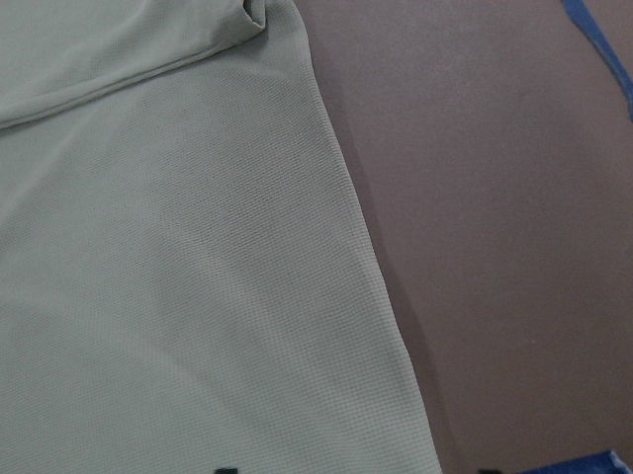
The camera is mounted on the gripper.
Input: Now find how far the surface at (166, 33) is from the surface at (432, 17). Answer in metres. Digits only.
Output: 0.184
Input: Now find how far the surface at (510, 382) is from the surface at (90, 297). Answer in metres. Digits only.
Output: 0.248
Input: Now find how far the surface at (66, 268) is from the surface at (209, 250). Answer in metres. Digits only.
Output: 0.105
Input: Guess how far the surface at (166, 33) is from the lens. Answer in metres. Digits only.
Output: 0.324
